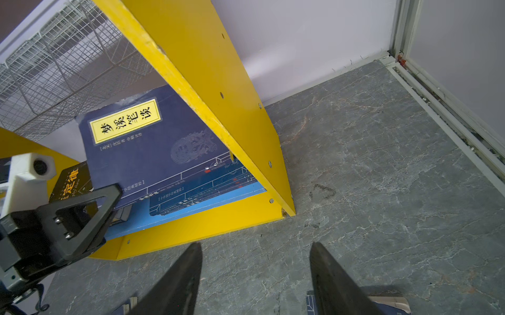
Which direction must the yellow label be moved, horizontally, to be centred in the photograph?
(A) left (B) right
B
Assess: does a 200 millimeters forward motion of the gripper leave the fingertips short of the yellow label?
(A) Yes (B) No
B
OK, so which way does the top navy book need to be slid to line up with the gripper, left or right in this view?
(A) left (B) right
B
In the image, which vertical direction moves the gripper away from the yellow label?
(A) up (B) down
B
